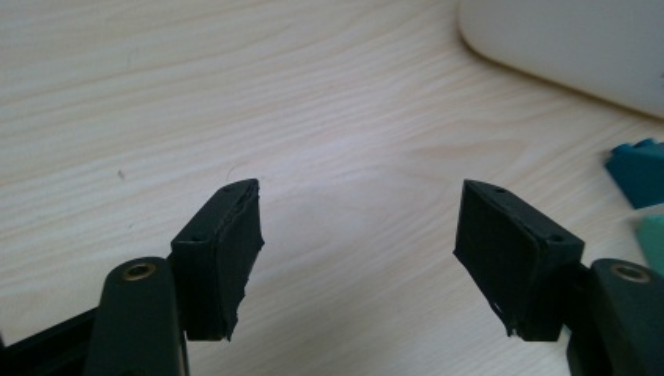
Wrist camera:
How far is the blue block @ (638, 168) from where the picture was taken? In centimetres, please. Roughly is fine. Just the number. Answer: 17
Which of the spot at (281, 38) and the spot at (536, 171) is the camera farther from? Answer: spot at (281, 38)
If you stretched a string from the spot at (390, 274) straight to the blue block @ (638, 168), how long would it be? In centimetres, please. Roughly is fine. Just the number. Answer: 14
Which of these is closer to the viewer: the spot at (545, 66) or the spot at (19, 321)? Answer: spot at (19, 321)
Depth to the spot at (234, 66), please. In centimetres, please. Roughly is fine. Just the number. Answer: 20
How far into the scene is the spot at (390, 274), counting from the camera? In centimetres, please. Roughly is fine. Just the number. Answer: 15
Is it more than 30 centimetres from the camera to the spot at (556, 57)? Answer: No
